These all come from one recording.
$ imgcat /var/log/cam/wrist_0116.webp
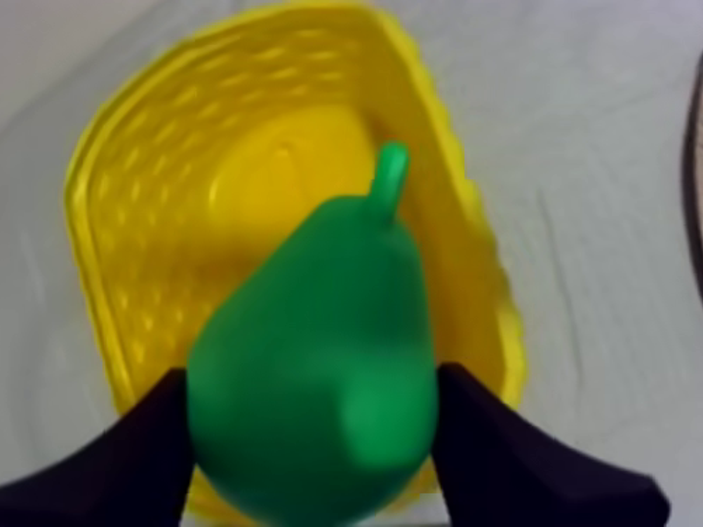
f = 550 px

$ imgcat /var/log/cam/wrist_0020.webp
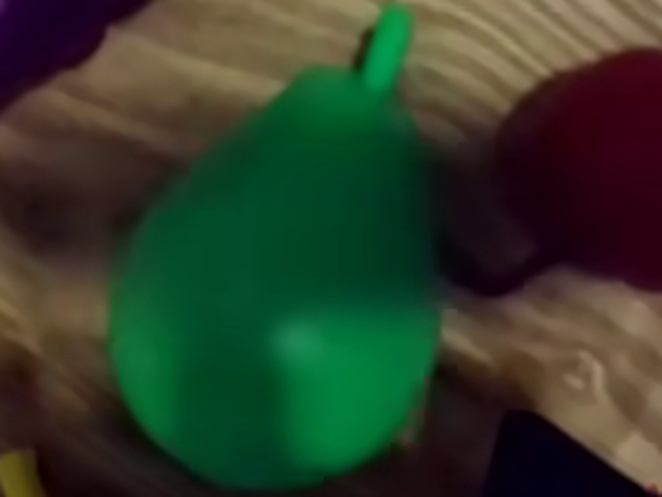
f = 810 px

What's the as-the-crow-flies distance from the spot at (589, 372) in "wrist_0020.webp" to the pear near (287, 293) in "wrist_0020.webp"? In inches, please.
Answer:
Approximately 3.9 inches
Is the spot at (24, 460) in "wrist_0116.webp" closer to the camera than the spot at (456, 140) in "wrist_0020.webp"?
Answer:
No
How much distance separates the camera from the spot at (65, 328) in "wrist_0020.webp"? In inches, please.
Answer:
Approximately 7.9 inches
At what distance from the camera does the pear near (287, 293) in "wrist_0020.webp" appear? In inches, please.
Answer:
Approximately 5.3 inches
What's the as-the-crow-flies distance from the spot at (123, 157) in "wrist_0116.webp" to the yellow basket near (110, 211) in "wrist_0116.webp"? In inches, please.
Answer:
Approximately 1.2 inches
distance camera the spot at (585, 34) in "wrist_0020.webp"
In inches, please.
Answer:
Approximately 7.2 inches
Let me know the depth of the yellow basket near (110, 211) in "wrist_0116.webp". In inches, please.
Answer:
Approximately 11.1 inches
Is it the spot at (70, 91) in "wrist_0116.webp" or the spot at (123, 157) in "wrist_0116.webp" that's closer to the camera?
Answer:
The spot at (123, 157) in "wrist_0116.webp"
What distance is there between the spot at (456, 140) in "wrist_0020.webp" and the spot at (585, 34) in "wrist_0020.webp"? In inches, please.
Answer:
Approximately 1.6 inches
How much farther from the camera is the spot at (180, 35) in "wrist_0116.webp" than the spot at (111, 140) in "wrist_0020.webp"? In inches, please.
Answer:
7.1 inches
